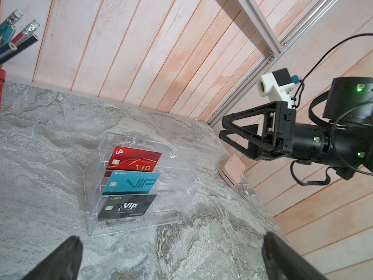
<question>Any idea how far the pink case seen at (232, 169) is from the credit cards seen at (130, 182)? Report lengths in mm. Just the number.</question>
<answer>412</answer>
<question>For the pink case seen at (232, 169) and the black card seen at (125, 206), which is farther from the camera?</question>
<answer>pink case</answer>
<question>I need the length of the red card seen at (133, 159). Report lengths in mm. Just the number.</question>
<answer>80</answer>
<question>Depth estimate for the red card seen at (133, 159), please. Report lengths in mm. Just the number.</question>
<answer>286</answer>
